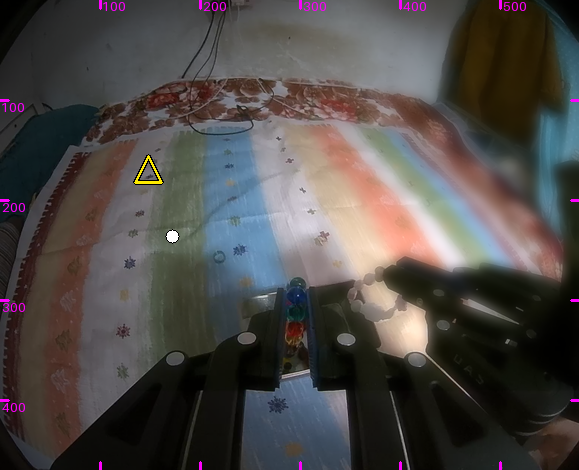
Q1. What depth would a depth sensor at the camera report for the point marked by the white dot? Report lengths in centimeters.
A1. 35.4

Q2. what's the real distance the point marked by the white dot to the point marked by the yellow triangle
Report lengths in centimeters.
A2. 23.6

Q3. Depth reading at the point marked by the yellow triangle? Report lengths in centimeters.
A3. 45.8

